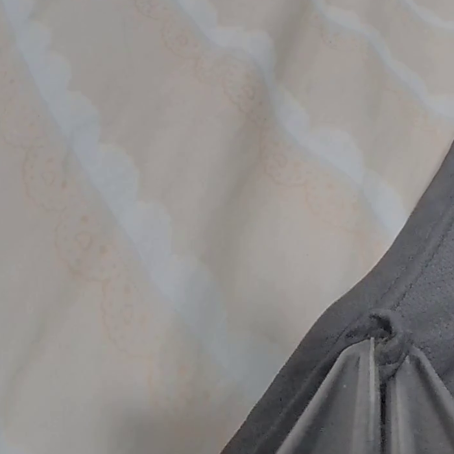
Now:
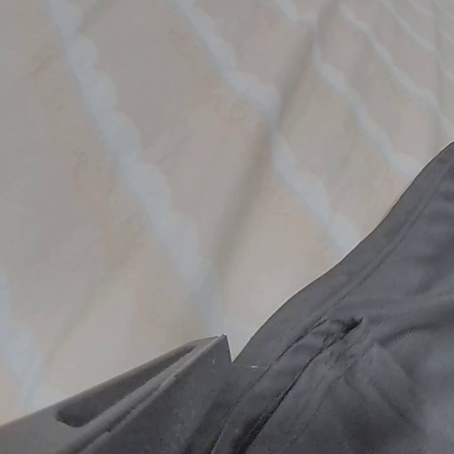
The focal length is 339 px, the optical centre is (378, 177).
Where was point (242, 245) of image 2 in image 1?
[238, 232]
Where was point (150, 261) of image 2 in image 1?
[115, 269]
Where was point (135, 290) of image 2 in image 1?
[97, 310]
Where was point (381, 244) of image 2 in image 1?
[432, 206]
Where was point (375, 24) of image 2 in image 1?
out of view
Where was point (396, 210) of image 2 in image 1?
[445, 161]
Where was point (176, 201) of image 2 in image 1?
[145, 185]
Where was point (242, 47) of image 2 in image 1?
[224, 0]
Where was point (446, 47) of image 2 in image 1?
out of view
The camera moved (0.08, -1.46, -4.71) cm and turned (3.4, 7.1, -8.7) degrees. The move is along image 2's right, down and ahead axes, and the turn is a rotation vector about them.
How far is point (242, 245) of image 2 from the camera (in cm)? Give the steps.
Match in image 1: (238, 232)
Lens distortion: too large to triangulate
Estimated depth ≈ 14.3 cm
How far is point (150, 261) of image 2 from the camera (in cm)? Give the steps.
Match in image 1: (115, 269)
Lens distortion: too large to triangulate
Estimated depth ≈ 11.7 cm
